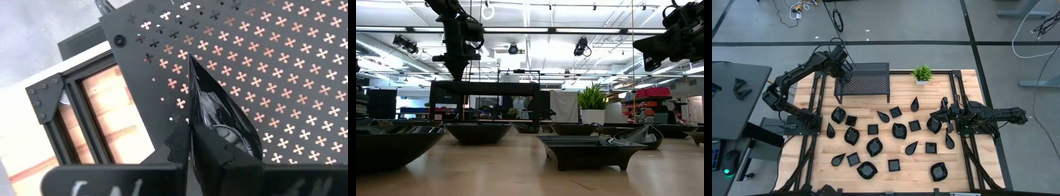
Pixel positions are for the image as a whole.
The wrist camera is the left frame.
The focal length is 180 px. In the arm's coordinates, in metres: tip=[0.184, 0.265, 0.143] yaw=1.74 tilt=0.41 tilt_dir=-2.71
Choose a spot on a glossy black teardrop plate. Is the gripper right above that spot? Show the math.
Glossy black teardrop plate: pixel (214, 118)
Where the gripper would land: (192, 126)
Error right in the image: about 0.015 m
Error up in the image: about 0.007 m
Image right, in the arm's axes = (cos(yaw), sin(yaw)) = (cos(1.74), sin(1.74)) = (-0.168, 0.986)
Image up, in the arm's axes = (-sin(yaw), cos(yaw)) = (-0.986, -0.168)
Move = error right * image right + error up * image up = 0.015 * (-0.168, 0.986) + 0.007 * (-0.986, -0.168) = (-0.009, 0.014) m
New position = tip + move = (0.184, 0.265) + (-0.009, 0.014) = (0.175, 0.279) m
Length of the move = sqrt((-0.009)^2 + 0.014^2) = 0.017 m
Lined up (within 0.02 m)? 0.017 < 0.02, so yes
